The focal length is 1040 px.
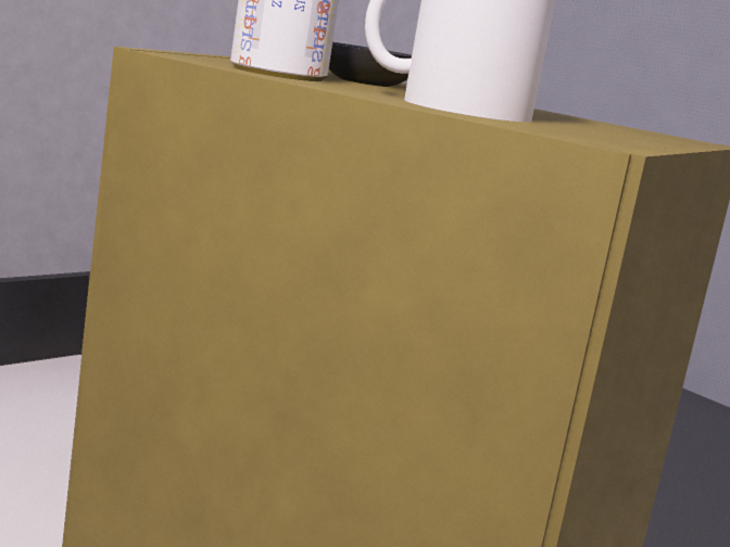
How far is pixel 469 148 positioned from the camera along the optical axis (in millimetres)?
650

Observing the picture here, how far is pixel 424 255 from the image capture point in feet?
2.218

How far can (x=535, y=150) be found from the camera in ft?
2.061

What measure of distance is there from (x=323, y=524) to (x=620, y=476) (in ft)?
0.709

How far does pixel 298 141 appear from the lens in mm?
717

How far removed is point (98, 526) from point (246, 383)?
0.703 feet

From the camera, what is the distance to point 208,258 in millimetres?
771

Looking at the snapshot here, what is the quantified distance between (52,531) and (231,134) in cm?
58.6

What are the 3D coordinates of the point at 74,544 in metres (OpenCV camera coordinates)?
(-0.248, 0.232, 0.887)

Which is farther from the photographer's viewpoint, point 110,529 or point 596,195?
point 110,529

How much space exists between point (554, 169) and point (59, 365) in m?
1.151

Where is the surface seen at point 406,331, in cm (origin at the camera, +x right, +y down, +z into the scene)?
(2.8, 3.8, 69.0)

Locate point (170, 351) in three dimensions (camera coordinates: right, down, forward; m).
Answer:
(-0.150, 0.060, 0.802)

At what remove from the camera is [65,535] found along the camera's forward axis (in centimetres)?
89.6

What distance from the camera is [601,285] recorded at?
24.38 inches

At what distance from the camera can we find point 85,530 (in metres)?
0.877

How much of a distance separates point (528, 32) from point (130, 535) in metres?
0.504

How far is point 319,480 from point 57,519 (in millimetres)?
525

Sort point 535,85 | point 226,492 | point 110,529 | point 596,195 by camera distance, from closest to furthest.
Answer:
point 596,195
point 535,85
point 226,492
point 110,529

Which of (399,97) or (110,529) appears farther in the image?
(110,529)

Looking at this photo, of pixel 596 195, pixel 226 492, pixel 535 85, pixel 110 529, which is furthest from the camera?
pixel 110 529

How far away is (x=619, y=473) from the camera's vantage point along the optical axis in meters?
0.748
